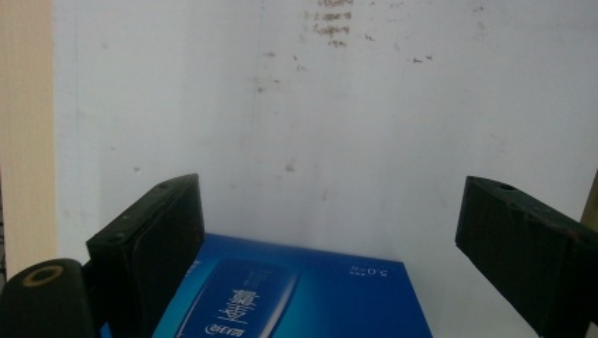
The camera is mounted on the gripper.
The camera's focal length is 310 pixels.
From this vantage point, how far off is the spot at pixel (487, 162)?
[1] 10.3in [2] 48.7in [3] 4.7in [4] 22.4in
1

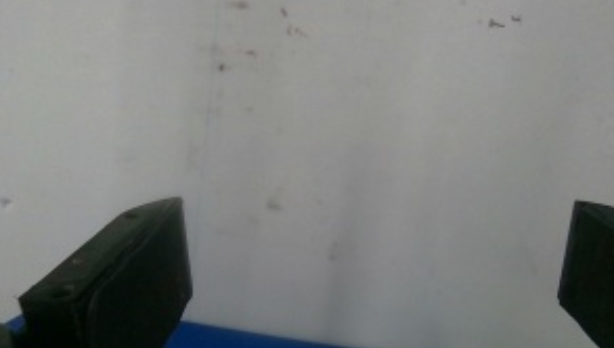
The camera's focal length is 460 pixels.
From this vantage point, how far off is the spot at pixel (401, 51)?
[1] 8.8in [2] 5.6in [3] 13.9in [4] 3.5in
1

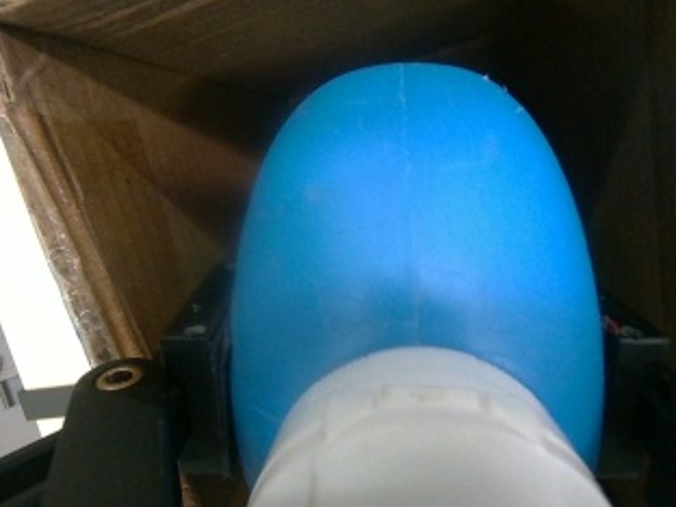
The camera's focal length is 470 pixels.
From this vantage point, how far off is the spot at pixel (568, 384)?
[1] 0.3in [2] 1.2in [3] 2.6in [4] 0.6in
3

